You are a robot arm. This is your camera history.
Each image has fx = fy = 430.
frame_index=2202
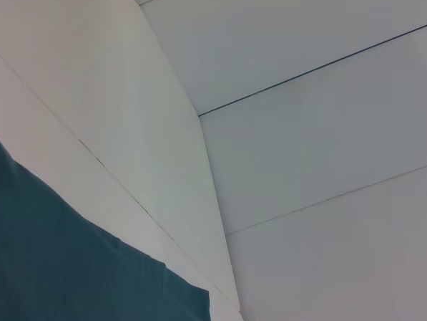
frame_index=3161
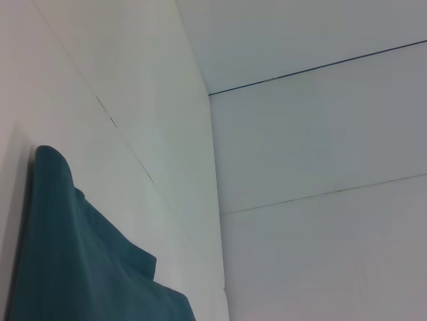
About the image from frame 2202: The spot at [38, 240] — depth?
The camera is 0.295 meters from the spot at [38, 240].

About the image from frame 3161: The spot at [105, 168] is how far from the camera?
0.427 meters.

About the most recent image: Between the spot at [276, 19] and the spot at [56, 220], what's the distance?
approx 0.920 meters

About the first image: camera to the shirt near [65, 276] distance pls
Close to 0.315 meters.

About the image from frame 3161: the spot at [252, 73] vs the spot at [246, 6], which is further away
It's the spot at [252, 73].

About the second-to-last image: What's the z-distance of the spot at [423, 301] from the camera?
Close to 0.824 meters.

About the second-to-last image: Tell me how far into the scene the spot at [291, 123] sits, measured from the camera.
Somewhere near 1.138 meters.

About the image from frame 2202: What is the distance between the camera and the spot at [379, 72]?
The spot at [379, 72] sits about 1.131 meters away.

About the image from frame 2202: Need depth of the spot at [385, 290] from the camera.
It's roughly 0.857 meters from the lens.

